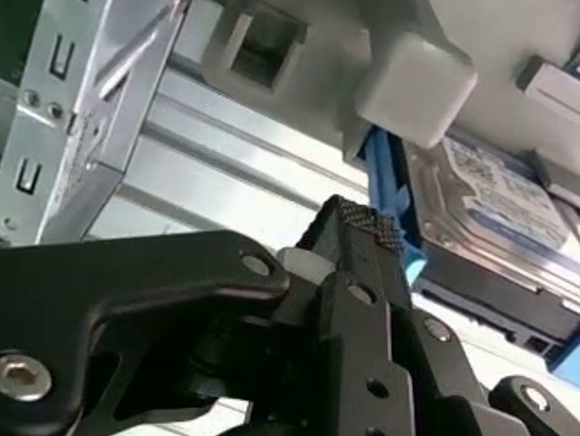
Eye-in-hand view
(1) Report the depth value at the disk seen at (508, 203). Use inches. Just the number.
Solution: 11.5
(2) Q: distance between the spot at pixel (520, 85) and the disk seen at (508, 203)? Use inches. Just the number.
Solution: 3.2
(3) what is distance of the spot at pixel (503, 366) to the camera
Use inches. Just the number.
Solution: 17.2
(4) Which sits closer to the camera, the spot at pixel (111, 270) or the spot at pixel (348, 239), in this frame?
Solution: spot at pixel (111, 270)
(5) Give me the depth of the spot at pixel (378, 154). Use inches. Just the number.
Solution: 12.0
